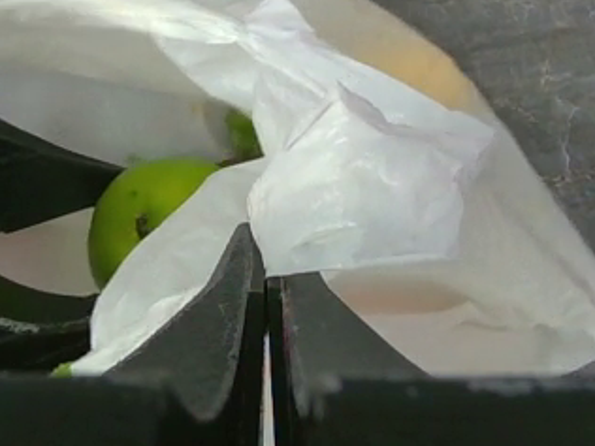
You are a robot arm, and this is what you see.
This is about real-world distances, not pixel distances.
Point column 577, row 162 and point column 198, row 386 sit about 384 mm from each other.
Between point column 292, row 224 and point column 545, row 44, the more distant from the lens is point column 545, row 44.
The image puts point column 409, row 428 at a depth of 35 mm.
Going straight from point column 560, row 123 to point column 292, row 224 covers 324 mm.
Between point column 198, row 386 and point column 577, row 162, the greater distance from the camera belongs to point column 577, row 162.
